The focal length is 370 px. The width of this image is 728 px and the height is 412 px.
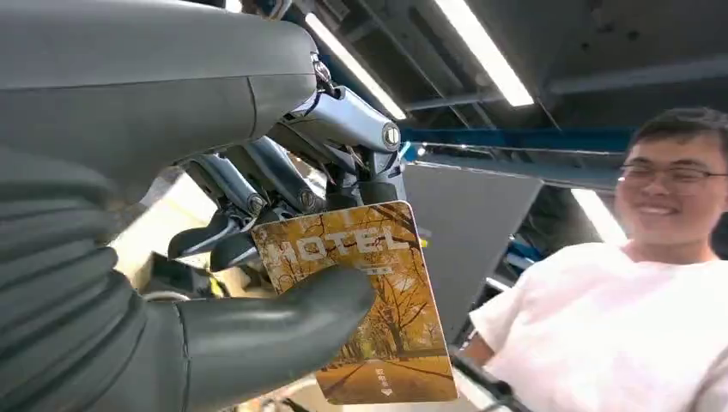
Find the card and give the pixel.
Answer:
(399, 305)

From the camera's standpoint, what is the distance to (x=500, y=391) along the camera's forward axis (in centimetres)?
43.4

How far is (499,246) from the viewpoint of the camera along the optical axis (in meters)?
0.473
